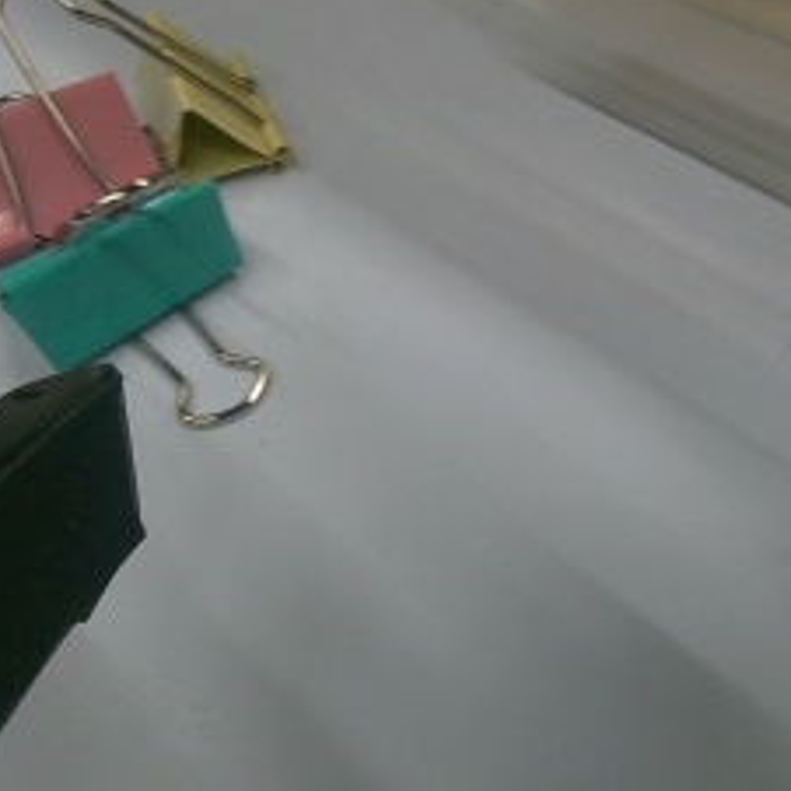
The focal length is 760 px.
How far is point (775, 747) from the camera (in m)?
0.11
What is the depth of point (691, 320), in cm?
15.6
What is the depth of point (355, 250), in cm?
16.4
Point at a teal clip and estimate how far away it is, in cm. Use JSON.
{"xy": [120, 274], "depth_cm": 13.8}
